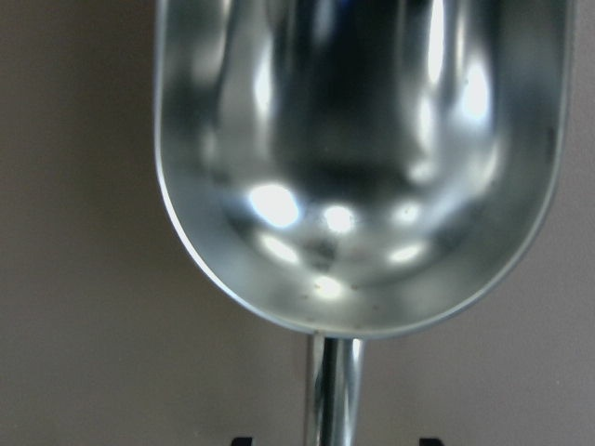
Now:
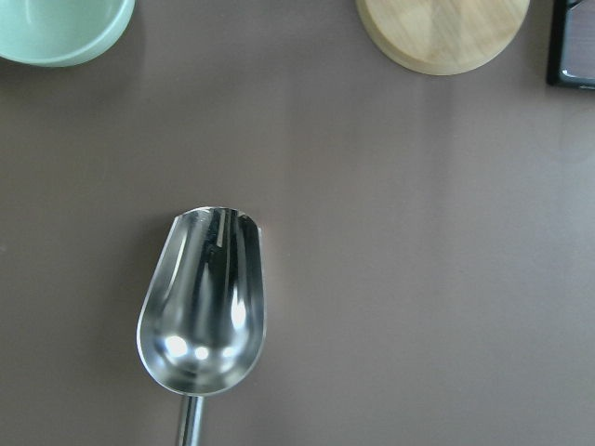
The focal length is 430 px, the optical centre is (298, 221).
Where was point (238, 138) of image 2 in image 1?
out of view
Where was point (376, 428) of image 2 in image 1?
out of view
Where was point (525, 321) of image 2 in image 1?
out of view
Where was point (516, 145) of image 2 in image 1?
out of view
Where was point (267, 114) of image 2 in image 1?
out of view
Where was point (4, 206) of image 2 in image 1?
out of view
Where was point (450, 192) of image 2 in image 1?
out of view
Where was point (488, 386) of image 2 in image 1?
out of view
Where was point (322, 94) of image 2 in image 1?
out of view
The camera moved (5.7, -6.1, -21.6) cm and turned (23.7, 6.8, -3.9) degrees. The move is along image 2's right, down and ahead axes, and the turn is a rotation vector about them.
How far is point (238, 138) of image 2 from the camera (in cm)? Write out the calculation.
In image 1: out of view, so can't triangulate
Depth ≈ 35.6 cm
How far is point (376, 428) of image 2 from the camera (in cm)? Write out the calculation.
In image 1: out of view, so can't triangulate
Depth ≈ 36.8 cm
